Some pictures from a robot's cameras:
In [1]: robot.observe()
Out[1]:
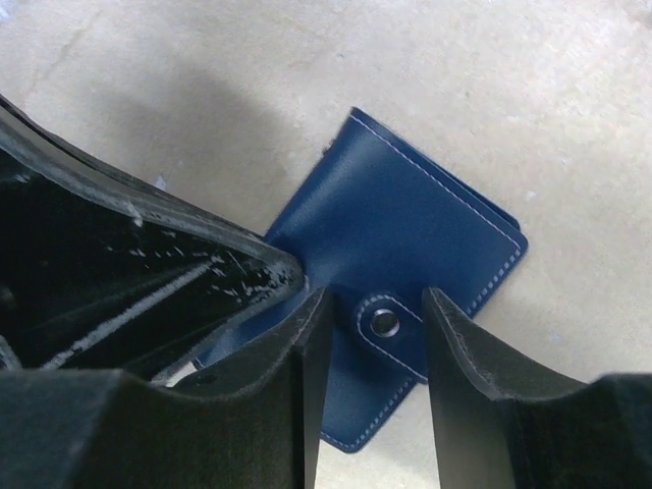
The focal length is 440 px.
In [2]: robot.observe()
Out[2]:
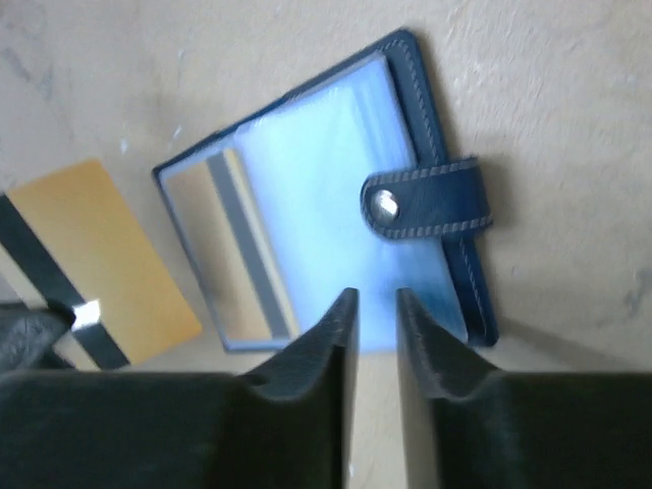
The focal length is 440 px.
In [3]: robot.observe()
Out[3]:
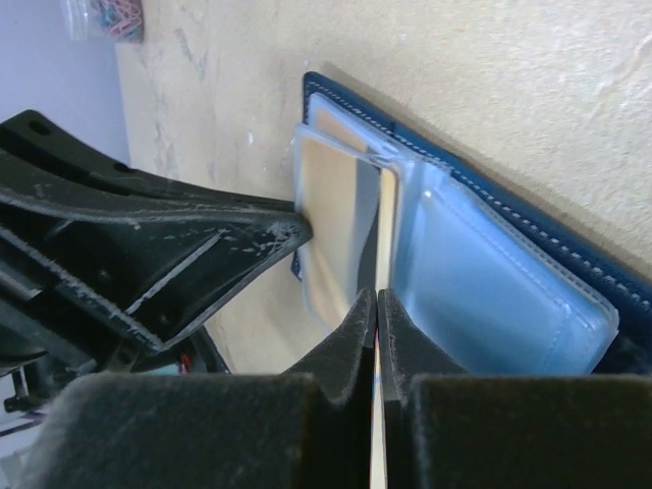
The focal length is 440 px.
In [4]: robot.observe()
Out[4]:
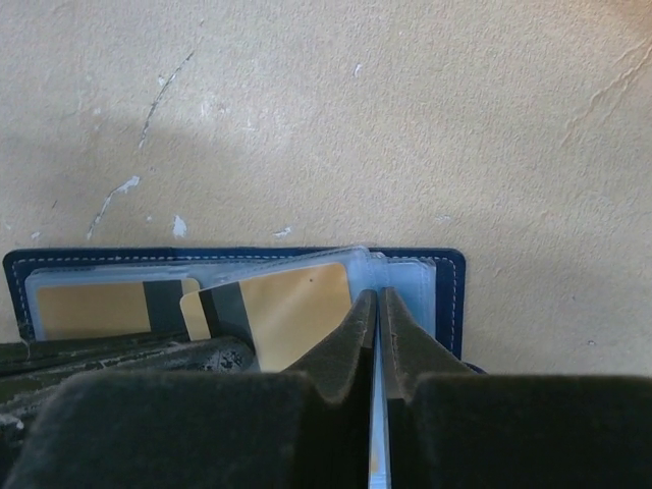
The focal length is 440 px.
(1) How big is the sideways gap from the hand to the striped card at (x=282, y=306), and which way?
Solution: For the striped card at (x=282, y=306): 3.2 cm left.
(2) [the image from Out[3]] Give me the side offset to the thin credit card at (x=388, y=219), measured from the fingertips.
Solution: 0.3 cm right or so.
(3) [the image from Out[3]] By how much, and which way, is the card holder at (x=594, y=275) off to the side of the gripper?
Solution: About 5.0 cm right.
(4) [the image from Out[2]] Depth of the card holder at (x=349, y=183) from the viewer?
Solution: Close to 15.4 cm.
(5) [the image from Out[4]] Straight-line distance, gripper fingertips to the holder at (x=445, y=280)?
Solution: Distance is 2.5 cm.
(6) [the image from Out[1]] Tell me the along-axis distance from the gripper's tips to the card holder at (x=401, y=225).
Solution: The card holder at (x=401, y=225): 1.9 cm.
